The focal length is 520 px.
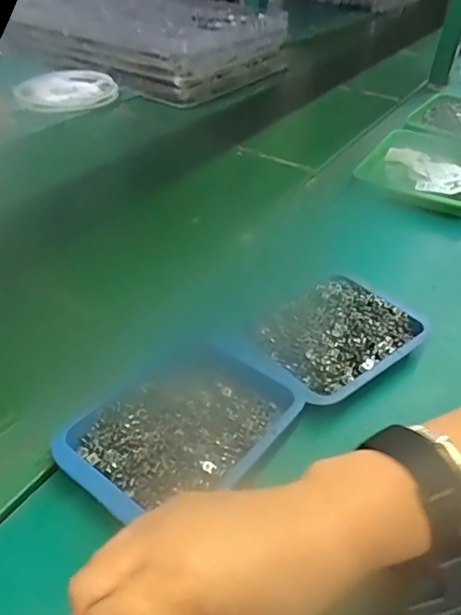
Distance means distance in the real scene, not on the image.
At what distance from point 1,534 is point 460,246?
621 mm

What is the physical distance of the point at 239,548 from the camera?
0.688 ft

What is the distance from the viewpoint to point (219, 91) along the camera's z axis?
1034 millimetres

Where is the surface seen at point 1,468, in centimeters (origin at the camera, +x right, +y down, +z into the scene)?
(-15.1, 10.6, 34.4)

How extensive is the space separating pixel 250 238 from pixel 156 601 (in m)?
0.654

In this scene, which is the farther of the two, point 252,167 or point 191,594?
point 252,167

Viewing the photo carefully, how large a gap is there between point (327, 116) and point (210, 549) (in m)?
0.983

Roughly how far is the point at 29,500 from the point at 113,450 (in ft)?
0.208

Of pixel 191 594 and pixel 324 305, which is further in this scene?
pixel 324 305

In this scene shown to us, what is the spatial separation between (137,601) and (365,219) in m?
0.604

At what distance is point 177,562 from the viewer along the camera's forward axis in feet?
0.676

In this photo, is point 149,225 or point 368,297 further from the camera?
point 149,225

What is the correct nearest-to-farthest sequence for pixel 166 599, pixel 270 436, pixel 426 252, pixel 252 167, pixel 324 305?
1. pixel 166 599
2. pixel 270 436
3. pixel 324 305
4. pixel 426 252
5. pixel 252 167

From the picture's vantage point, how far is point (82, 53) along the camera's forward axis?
990 millimetres

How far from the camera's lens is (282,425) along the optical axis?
361 mm

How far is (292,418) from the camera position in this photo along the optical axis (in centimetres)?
37.0

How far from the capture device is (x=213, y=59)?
3.278 ft

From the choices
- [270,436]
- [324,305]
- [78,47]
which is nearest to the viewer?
[270,436]

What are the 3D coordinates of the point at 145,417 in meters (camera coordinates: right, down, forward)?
(-0.060, 0.078, 0.372)

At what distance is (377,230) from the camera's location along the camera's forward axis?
28.23 inches

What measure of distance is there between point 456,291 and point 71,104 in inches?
27.04

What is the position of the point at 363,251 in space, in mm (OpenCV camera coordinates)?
(191, -80, 747)

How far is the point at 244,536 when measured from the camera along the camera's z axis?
214 mm
